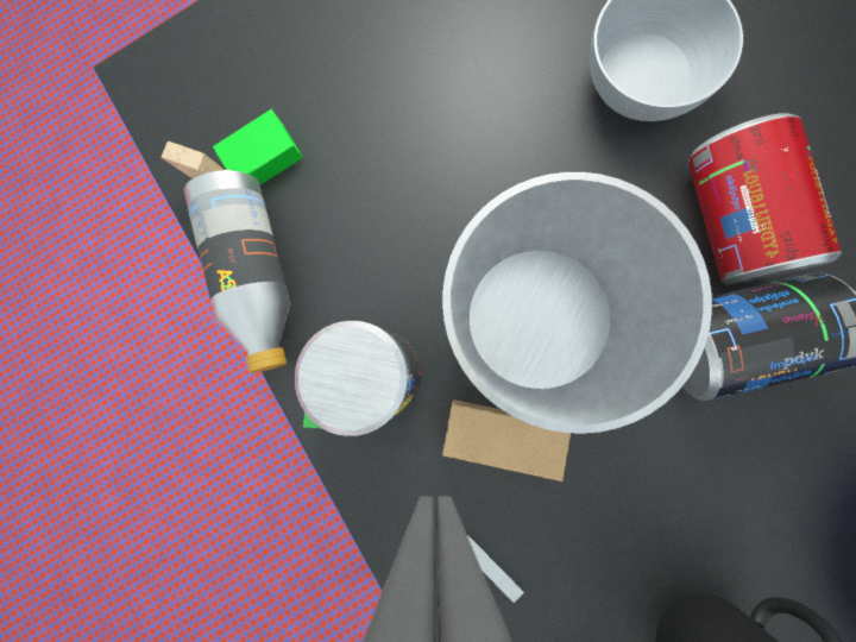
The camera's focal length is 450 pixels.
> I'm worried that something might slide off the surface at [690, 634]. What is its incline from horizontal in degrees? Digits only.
88
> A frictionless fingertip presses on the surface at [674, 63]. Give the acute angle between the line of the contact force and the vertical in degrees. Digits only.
0
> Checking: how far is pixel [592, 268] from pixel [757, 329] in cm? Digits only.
12
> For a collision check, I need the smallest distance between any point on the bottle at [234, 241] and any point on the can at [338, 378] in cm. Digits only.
4
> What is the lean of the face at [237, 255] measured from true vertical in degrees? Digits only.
70
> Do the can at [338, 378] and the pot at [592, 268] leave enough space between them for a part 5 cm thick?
nope
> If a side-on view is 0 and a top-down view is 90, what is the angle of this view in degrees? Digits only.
83
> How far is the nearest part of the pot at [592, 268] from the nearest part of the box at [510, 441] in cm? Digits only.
1
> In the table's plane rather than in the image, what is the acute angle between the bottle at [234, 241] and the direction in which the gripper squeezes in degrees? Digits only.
74
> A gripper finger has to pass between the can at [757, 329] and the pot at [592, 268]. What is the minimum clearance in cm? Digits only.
2
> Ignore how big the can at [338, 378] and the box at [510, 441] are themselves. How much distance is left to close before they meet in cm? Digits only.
3
